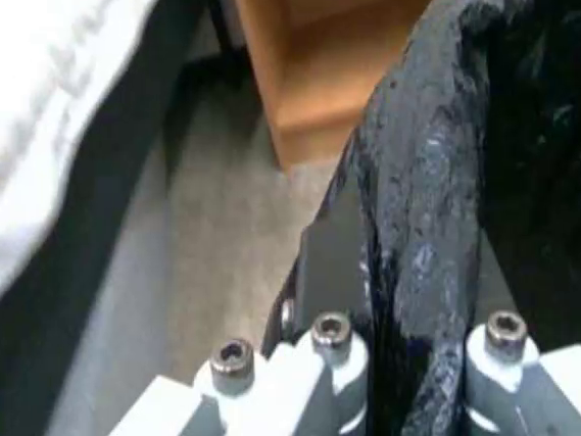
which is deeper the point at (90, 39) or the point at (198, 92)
The point at (198, 92)
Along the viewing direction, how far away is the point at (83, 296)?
18.0 inches
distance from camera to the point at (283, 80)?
35.7 inches
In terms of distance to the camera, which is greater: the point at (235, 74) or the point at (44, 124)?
The point at (235, 74)
